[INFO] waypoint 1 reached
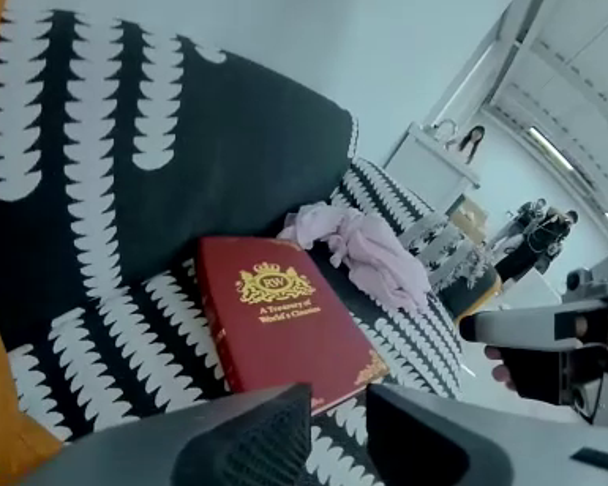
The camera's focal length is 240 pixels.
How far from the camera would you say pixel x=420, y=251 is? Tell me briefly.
In camera coordinates, pixel x=420, y=251 has a depth of 22.9 inches.
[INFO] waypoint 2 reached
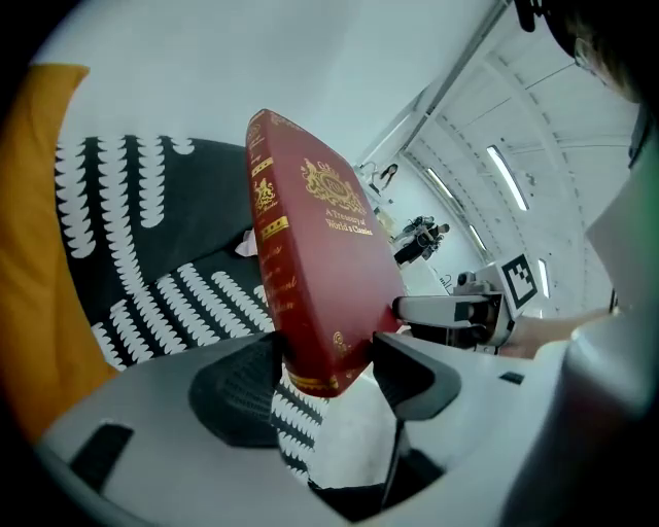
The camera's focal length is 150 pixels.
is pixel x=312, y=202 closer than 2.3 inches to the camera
Nope
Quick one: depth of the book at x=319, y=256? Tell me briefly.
The book at x=319, y=256 is at a depth of 3.6 inches.
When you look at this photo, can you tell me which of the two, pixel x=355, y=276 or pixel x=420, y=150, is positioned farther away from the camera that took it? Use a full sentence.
Of pixel x=355, y=276 and pixel x=420, y=150, the more distant from the viewpoint is pixel x=420, y=150.
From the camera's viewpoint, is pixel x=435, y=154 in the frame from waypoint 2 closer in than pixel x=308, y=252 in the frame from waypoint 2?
Nope
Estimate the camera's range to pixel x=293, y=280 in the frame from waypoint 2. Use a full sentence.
In camera coordinates, pixel x=293, y=280 in the frame from waypoint 2 has a depth of 3.0 inches.
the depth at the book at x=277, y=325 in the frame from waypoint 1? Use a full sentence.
The photo places the book at x=277, y=325 in the frame from waypoint 1 at a depth of 9.8 inches.
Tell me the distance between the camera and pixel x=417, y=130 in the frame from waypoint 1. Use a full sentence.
The camera is separated from pixel x=417, y=130 in the frame from waypoint 1 by 47.2 inches.
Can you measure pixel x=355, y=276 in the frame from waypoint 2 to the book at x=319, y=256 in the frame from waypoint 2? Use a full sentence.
Between pixel x=355, y=276 in the frame from waypoint 2 and the book at x=319, y=256 in the frame from waypoint 2, the distance is 1.2 inches.
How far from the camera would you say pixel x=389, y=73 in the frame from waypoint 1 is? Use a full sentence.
The estimated depth of pixel x=389, y=73 in the frame from waypoint 1 from the camera is 25.5 inches.
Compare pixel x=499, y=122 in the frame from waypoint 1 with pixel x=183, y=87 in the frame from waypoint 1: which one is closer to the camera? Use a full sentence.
When pixel x=499, y=122 in the frame from waypoint 1 and pixel x=183, y=87 in the frame from waypoint 1 are compared by distance to the camera, the closer is pixel x=183, y=87 in the frame from waypoint 1.
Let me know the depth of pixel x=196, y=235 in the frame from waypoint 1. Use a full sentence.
The camera is separated from pixel x=196, y=235 in the frame from waypoint 1 by 13.0 inches.
